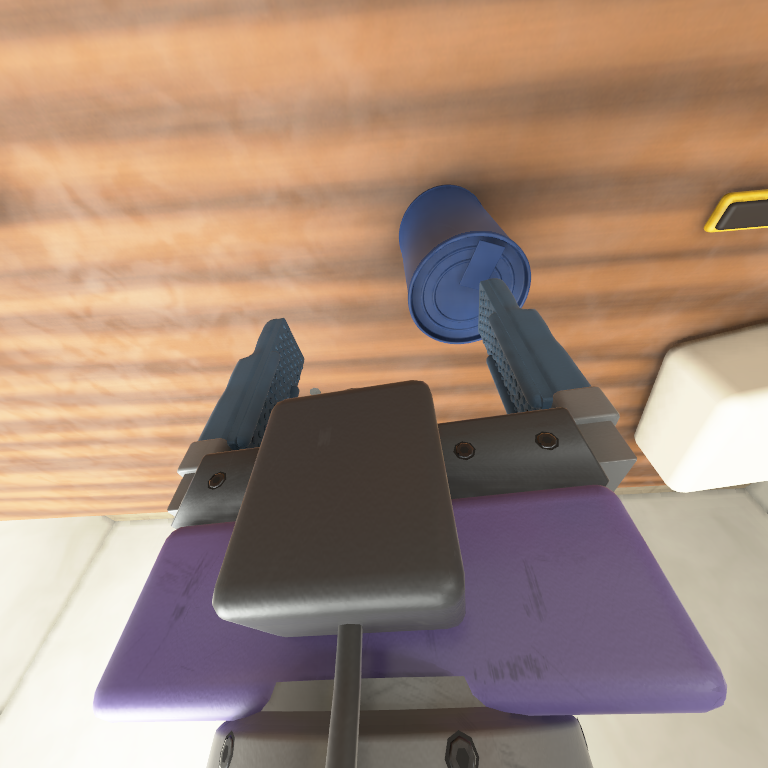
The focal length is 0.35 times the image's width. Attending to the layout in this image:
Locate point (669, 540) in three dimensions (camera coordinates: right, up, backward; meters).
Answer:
(1.984, -1.087, -2.107)

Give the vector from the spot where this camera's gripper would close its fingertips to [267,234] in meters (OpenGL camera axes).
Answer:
(-0.088, 0.082, -0.075)

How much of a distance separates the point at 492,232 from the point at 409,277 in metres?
0.05

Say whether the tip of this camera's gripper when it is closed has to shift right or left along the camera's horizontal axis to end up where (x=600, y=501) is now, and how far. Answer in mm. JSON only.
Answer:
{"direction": "right", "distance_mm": 39}

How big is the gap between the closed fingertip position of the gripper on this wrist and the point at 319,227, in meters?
0.12

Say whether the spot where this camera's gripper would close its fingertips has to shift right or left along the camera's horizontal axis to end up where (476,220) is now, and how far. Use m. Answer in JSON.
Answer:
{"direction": "right", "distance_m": 0.048}

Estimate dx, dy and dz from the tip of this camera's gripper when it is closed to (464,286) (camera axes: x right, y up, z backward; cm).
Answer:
(4.4, 2.2, -1.0)

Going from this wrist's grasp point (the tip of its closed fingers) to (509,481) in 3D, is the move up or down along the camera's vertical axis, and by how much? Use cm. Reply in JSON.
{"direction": "down", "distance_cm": 5.1}

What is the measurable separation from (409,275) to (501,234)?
0.05m

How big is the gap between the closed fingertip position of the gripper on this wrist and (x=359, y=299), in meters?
0.12

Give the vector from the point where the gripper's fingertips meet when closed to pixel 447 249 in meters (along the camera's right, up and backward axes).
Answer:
(0.032, 0.036, 0.004)

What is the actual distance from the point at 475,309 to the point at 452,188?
9.3 centimetres

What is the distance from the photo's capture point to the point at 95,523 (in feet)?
7.74

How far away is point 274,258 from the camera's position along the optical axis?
243 millimetres

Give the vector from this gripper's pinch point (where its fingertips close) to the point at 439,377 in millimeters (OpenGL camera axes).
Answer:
(62, -24, -185)

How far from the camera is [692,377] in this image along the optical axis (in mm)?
284

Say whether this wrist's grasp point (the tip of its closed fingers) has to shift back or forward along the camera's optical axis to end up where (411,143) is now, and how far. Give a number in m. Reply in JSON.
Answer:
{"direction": "forward", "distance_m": 0.038}

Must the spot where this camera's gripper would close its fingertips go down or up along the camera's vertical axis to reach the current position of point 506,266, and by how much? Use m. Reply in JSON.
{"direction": "up", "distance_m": 0.030}

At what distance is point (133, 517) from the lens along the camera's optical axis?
247.6cm

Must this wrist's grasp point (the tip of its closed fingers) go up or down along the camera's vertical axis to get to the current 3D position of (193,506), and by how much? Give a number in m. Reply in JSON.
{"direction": "down", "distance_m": 0.060}
